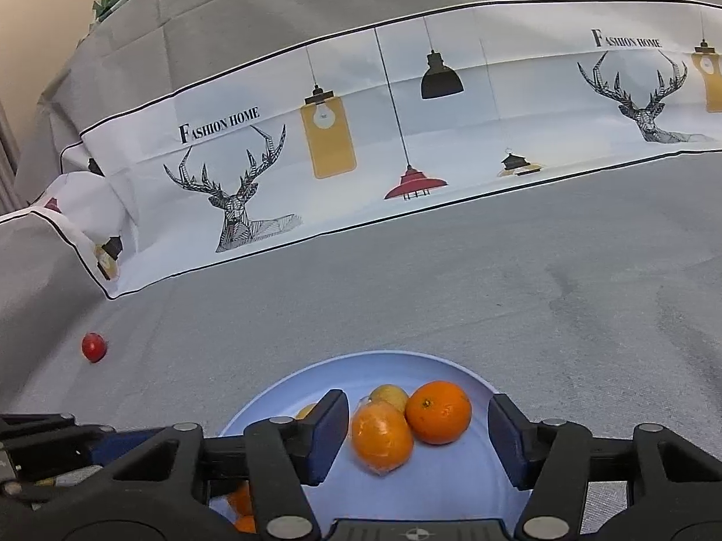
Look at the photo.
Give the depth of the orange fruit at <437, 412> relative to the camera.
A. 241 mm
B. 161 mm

A

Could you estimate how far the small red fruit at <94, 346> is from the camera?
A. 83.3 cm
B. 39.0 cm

B

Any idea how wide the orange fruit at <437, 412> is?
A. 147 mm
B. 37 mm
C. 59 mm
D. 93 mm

B

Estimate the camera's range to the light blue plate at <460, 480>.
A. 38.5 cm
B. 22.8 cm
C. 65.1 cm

B

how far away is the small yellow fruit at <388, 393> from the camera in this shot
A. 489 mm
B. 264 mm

B

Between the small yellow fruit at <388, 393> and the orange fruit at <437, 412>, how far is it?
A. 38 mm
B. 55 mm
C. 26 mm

A

